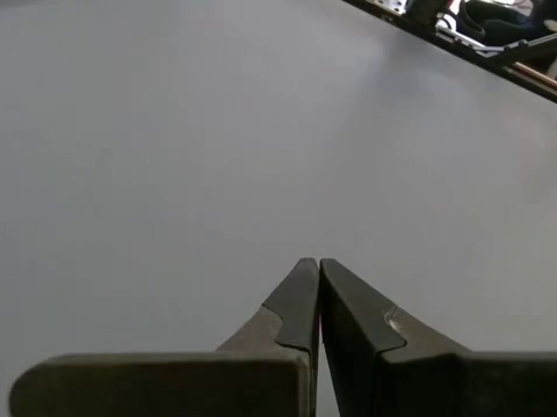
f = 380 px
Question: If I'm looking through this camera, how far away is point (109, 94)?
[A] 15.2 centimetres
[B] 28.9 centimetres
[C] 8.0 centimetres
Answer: [B]

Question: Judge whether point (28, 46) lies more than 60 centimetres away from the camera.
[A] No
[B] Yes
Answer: [A]

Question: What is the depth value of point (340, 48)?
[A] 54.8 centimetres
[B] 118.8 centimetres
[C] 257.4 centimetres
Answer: [A]

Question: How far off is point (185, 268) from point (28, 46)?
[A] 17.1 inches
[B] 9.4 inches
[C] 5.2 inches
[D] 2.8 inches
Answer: [B]

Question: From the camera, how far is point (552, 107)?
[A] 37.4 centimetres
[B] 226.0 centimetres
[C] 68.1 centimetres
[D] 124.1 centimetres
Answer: [C]

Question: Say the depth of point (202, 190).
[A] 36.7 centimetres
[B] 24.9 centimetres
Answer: [B]

